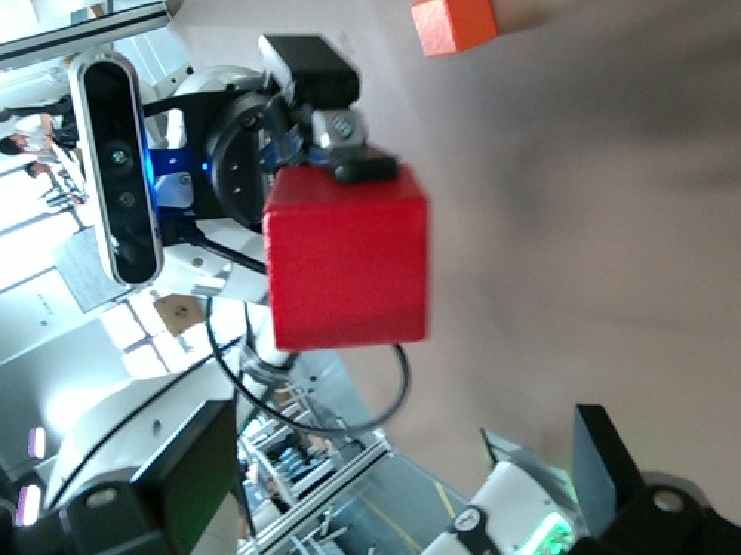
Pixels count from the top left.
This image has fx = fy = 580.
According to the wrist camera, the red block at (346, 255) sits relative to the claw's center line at 34 millimeters up.
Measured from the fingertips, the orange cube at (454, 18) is 388 millimeters away.
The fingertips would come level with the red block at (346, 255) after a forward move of 65 millimeters.
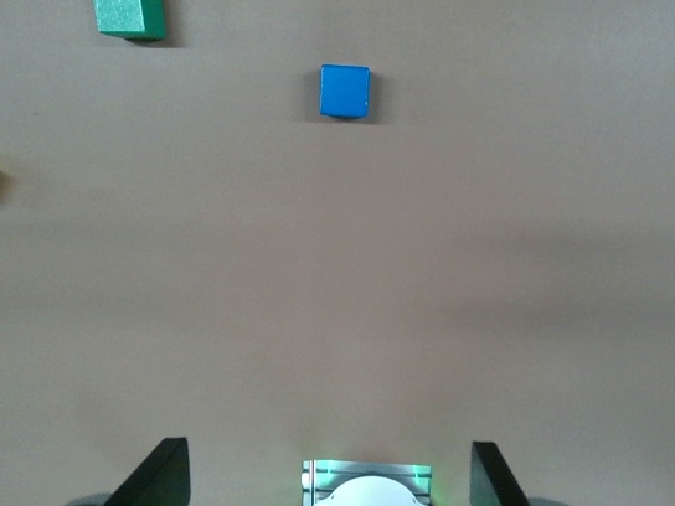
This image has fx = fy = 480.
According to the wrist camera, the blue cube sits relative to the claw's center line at 215 millimeters up.
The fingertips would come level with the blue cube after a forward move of 365 millimeters.
